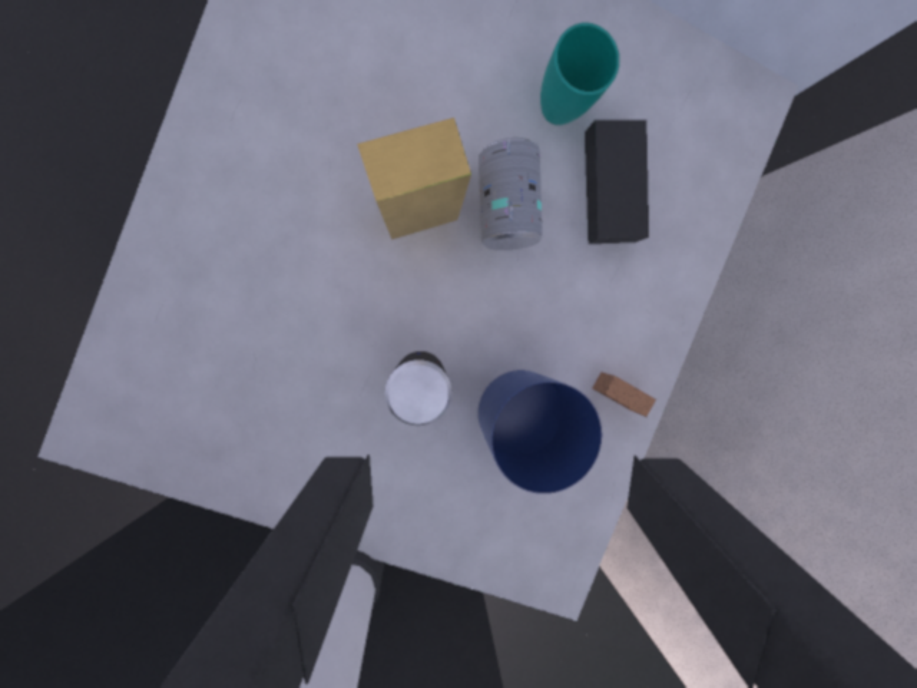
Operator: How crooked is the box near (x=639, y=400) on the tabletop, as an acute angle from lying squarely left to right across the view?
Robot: Approximately 29°.
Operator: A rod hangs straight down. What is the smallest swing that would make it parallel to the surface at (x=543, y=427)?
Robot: Approximately 90°.
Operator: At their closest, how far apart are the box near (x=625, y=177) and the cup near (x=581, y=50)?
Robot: Approximately 1.4cm.
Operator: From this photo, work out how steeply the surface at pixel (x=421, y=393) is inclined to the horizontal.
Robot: Approximately 0°.
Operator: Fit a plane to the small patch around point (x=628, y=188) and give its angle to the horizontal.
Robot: Approximately 0°.
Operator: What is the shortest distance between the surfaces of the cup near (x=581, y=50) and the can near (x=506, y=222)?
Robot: Approximately 5.4cm.
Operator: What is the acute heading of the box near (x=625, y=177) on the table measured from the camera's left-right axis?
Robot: Approximately 87°.
